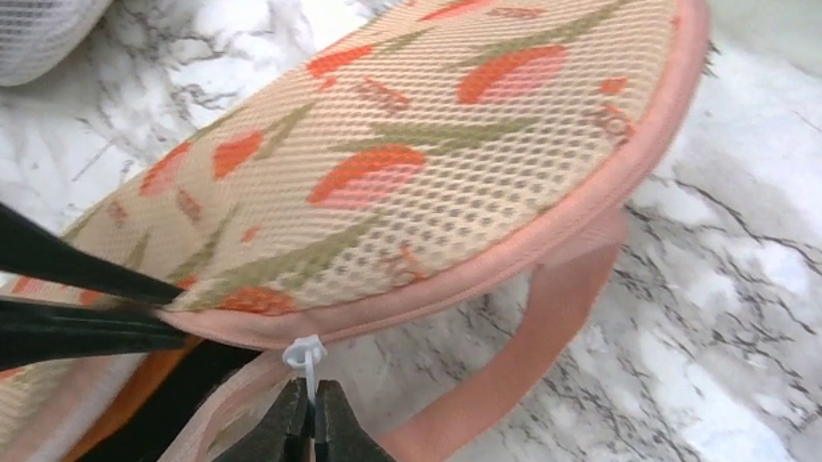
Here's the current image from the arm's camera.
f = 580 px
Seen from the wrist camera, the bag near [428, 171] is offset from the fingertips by 2.8 cm to the right.
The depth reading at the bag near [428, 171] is 13.4 cm.
